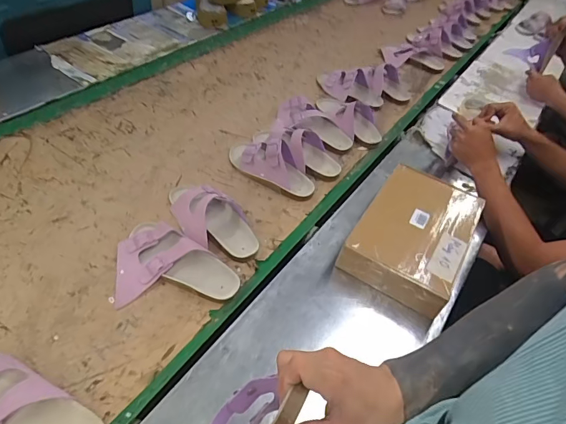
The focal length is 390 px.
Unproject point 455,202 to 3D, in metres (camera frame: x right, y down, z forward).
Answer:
(0.364, -0.020, 0.842)

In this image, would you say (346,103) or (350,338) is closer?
(350,338)

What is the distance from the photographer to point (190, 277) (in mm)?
708

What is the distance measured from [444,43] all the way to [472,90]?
0.876 feet

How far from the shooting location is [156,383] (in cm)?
59.0

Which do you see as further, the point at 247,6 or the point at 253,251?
the point at 247,6

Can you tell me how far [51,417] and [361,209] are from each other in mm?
695

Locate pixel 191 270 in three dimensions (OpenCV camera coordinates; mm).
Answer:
(-168, 108, 714)

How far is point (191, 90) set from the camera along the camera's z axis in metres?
1.183

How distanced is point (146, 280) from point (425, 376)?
499 millimetres

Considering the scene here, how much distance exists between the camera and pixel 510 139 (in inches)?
42.50

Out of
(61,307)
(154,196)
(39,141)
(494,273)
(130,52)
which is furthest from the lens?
(130,52)

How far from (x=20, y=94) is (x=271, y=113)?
0.807 meters

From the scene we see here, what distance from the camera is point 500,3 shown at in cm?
203.9

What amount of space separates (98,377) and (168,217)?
1.117ft

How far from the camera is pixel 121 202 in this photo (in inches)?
32.77

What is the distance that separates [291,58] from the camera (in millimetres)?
1390

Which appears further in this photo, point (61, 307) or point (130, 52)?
point (130, 52)

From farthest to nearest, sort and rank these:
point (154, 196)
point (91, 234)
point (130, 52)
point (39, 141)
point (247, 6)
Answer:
1. point (247, 6)
2. point (130, 52)
3. point (39, 141)
4. point (154, 196)
5. point (91, 234)

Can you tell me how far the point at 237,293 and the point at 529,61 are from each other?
1.402 m

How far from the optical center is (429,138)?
3.665 feet

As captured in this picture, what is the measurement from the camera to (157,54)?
135.6 cm

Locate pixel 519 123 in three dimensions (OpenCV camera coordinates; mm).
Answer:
(622, -234, 1051)
